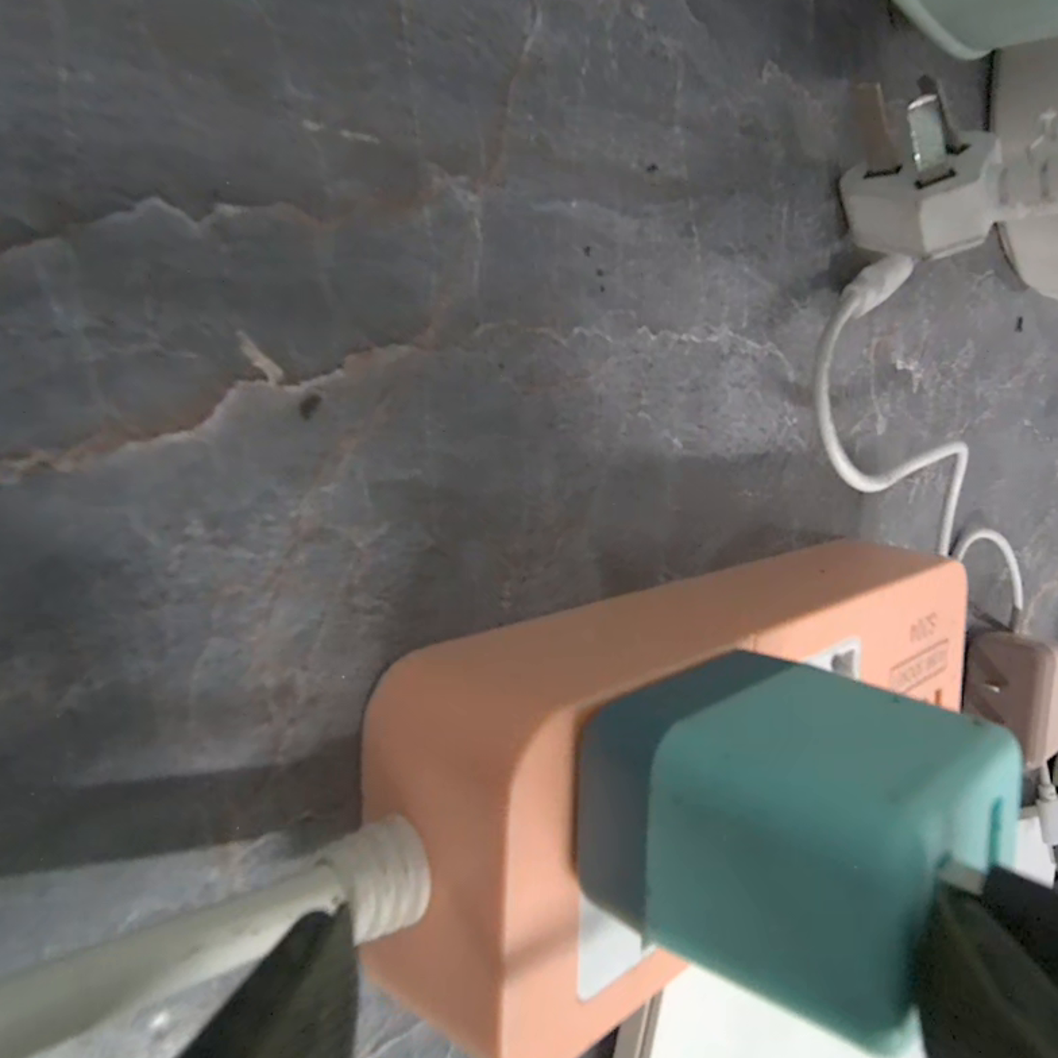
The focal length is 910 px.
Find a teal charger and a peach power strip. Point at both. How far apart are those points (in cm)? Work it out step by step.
Teal charger: at (779, 792), depth ~ 10.1 cm
Peach power strip: at (518, 968), depth ~ 11.2 cm
Gap in the image plane ~ 3.9 cm
Depth gap = 11.2 - 10.1 = 1.1 cm
Total distance = sqrt(gap in the image plane**2 + depth gap**2) = sqrt(3.9**2 + 1.1**2) = 4.1 cm
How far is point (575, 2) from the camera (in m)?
0.151
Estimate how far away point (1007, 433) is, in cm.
34.1
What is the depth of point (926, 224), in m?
0.204
